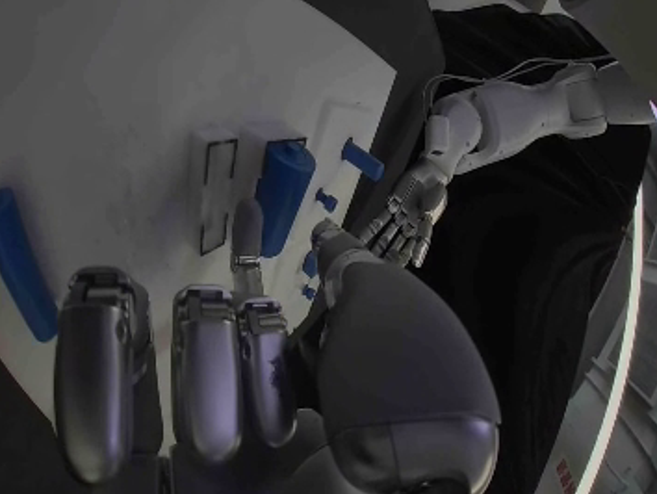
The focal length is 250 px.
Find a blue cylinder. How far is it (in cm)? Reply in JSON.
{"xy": [288, 169], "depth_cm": 13.3}
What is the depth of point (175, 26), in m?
0.074
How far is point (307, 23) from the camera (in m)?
0.126
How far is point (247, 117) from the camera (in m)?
0.130
